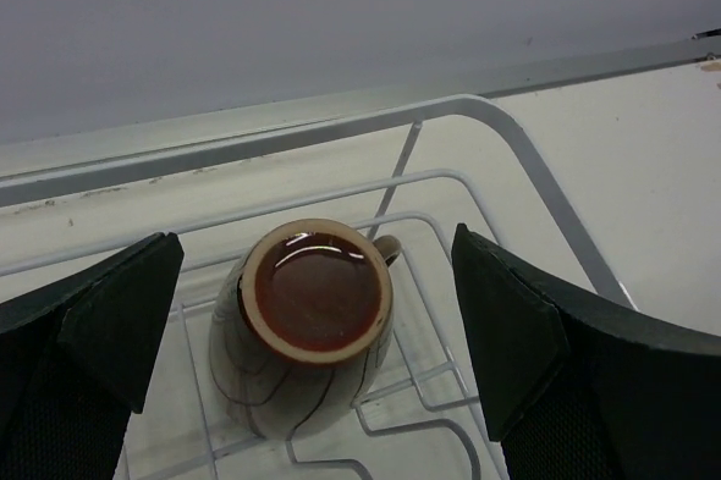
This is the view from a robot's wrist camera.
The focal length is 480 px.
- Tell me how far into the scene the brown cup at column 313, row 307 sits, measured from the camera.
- 12.8 centimeters.
